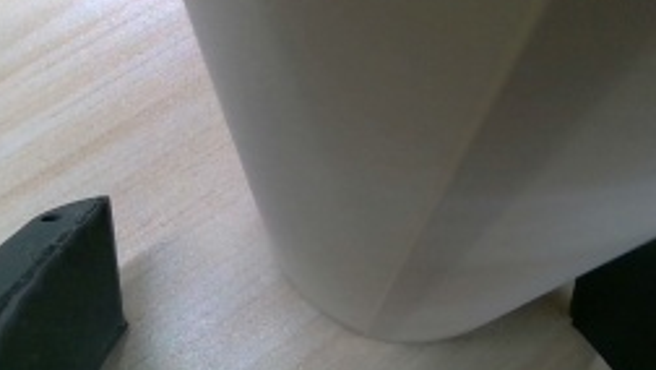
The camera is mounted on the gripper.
[INFO] extra depth of the surface at x=131, y=87 over the surface at x=19, y=334: 6.7 centimeters
[INFO] d(the surface at x=37, y=261, the surface at x=131, y=87): 6.9 centimeters
[INFO] depth at the surface at x=165, y=1: 14.1 centimeters
[INFO] the surface at x=74, y=308 range from camera: 7.3 centimeters
[INFO] 3D distance between the surface at x=19, y=334 and the surface at x=394, y=332: 5.8 centimeters
[INFO] the surface at x=394, y=332 range from camera: 9.6 centimeters
[INFO] the surface at x=199, y=181 depth from viewpoint: 11.7 centimeters
[INFO] the surface at x=74, y=308 / the surface at x=165, y=1 distance: 9.3 centimeters
